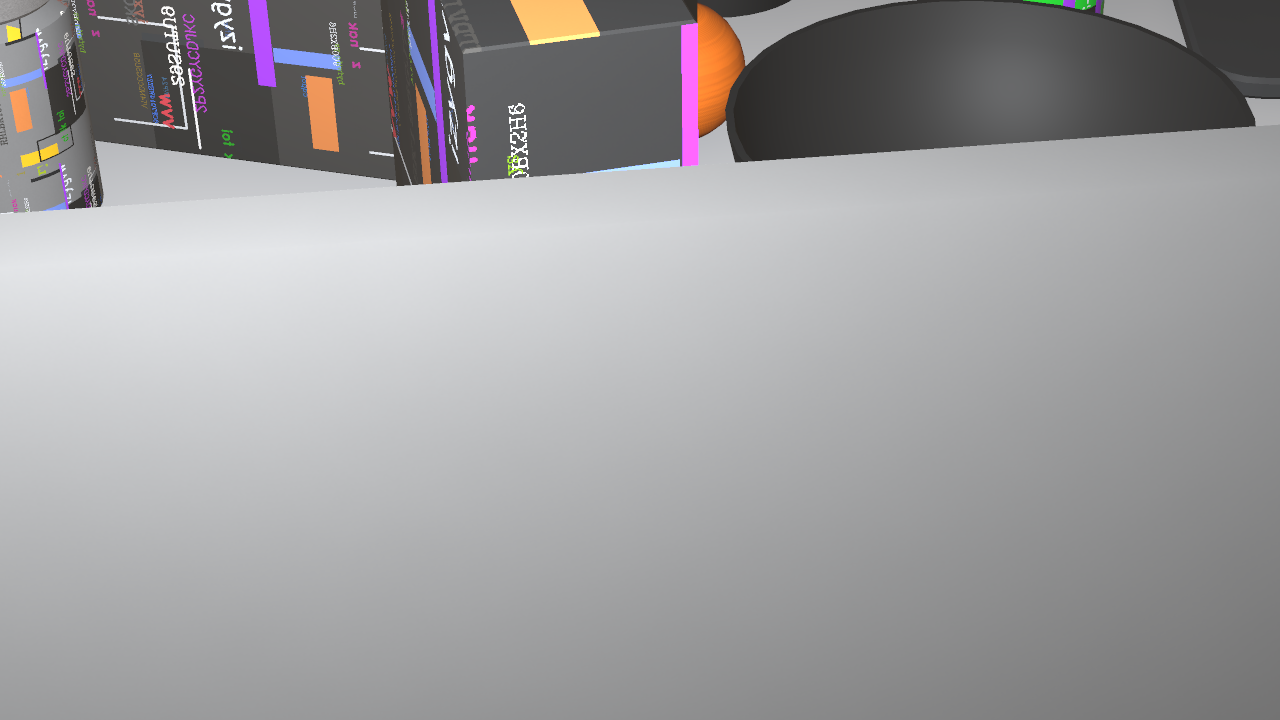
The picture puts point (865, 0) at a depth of 43 in.
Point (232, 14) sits 37 in from the camera.
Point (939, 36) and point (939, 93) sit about 1 in from each other.
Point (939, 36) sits 37 in from the camera.
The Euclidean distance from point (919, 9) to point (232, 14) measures 11 in.
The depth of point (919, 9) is 37 in.
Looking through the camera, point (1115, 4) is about 43 in away.
